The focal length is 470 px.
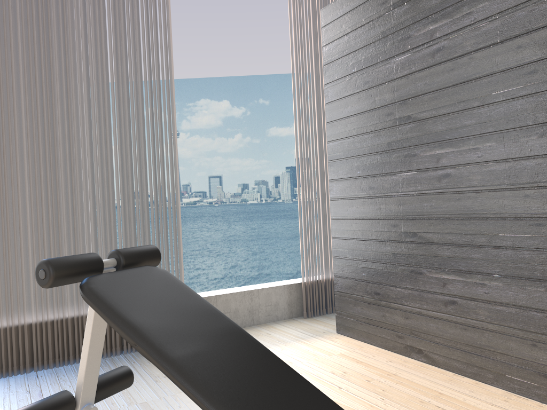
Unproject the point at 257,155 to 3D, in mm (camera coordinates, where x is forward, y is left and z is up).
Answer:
(32333, 1112, 3409)

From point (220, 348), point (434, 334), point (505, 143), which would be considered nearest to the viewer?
point (220, 348)

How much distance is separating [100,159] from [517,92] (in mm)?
2248

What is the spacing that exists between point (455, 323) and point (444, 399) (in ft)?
1.32

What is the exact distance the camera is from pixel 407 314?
8.43ft

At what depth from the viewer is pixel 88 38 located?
2.84 meters

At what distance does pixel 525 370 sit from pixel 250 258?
30.6 metres

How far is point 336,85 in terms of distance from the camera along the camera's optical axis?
9.90 ft

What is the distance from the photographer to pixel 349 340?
2.96m

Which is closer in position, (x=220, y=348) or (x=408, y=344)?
(x=220, y=348)

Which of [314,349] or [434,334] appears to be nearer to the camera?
[434,334]

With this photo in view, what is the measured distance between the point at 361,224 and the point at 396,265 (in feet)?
1.17

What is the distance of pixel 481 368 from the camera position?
86.0 inches

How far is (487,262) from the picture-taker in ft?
7.00

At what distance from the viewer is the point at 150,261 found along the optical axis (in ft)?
5.32

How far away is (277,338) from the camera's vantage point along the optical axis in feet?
10.1

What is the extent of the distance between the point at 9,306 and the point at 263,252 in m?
29.8

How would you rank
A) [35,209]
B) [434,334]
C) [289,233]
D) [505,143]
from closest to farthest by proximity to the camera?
1. [505,143]
2. [434,334]
3. [35,209]
4. [289,233]

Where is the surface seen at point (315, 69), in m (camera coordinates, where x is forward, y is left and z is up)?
(3.67, -0.33, 1.05)

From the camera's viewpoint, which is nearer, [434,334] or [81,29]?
[434,334]

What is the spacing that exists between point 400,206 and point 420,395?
971mm

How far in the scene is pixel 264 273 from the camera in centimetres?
3234

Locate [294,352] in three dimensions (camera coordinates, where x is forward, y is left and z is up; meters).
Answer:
(2.77, -0.12, -0.86)
